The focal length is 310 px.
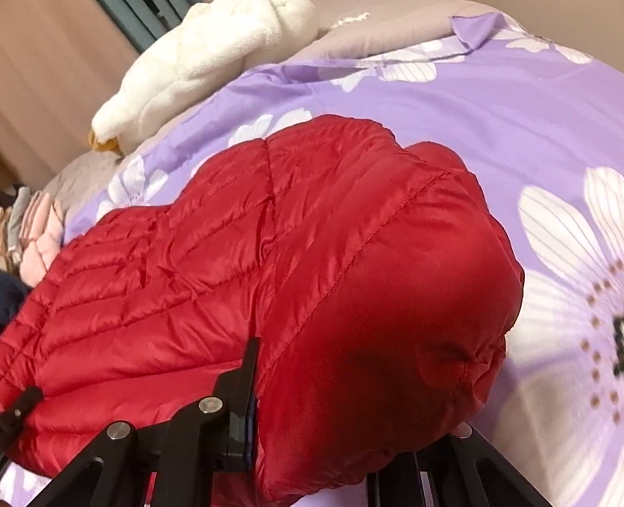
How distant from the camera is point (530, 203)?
145 millimetres

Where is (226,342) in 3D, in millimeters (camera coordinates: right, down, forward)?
(-35, 37, 120)

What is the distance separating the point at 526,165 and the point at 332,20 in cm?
45.7

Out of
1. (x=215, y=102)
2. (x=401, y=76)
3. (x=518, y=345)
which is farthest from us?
(x=215, y=102)

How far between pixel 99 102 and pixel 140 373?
4.514ft

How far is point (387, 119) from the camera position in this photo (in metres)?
0.260

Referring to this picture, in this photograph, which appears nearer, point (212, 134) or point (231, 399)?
point (231, 399)

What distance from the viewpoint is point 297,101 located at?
381 millimetres

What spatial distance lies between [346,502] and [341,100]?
14.10 inches

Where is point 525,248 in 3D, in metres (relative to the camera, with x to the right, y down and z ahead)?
(0.110, -0.004, 0.132)

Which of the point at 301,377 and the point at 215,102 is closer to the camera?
the point at 301,377

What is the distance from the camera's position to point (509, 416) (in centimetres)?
9.7

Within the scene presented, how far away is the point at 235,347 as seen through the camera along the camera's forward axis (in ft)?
0.392

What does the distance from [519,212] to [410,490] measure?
6.11 inches

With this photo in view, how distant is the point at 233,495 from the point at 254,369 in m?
0.043

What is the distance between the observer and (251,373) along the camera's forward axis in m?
0.088

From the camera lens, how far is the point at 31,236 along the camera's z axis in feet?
1.634

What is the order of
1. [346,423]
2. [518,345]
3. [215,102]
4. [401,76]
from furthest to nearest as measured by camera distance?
[215,102]
[401,76]
[518,345]
[346,423]

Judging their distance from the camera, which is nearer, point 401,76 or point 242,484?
point 242,484

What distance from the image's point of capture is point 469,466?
52 mm

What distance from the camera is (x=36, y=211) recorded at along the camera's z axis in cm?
52.8

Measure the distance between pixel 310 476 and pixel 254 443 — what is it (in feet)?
0.064

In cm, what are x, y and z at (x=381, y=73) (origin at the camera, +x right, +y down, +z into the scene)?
(8.8, -21.9, 32.3)
